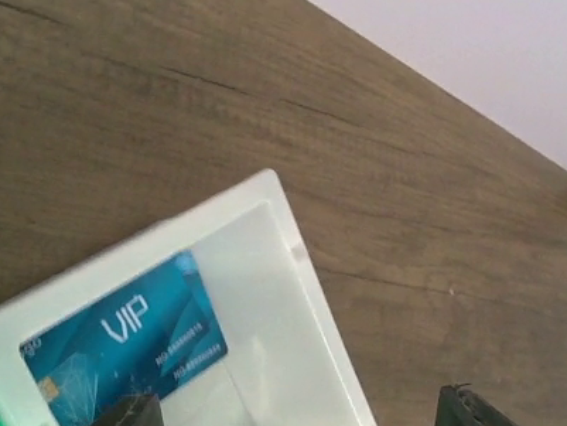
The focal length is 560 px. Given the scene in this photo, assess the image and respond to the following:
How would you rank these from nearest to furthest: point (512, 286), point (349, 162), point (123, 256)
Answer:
point (123, 256) → point (349, 162) → point (512, 286)

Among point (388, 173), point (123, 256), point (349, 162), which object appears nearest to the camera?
point (123, 256)

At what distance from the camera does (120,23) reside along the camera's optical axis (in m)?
0.266

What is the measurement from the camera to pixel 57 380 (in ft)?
0.686

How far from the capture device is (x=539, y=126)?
523mm

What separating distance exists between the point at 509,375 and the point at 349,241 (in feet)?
0.794

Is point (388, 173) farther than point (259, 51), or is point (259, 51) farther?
point (388, 173)

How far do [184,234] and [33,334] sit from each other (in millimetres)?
56

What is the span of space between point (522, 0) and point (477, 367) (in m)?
0.283

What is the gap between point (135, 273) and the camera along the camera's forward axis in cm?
17.0

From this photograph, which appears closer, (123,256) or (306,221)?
(123,256)

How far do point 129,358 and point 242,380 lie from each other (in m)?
0.068

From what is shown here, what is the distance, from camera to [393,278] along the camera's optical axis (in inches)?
15.31

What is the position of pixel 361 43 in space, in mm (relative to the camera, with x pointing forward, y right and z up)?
(393, 55, 120)

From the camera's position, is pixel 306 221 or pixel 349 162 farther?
pixel 349 162

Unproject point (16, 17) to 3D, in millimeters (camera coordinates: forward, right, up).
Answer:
(234, -112, 82)

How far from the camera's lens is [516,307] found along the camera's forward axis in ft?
1.678

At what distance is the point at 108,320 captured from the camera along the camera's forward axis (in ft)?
0.740

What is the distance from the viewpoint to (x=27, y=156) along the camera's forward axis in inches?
9.07

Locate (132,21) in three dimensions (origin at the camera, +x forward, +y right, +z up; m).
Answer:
(0.270, -0.073, 0.092)

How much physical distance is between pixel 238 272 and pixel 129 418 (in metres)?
0.163

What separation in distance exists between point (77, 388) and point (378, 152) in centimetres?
25.6

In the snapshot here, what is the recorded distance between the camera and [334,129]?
1.190 ft
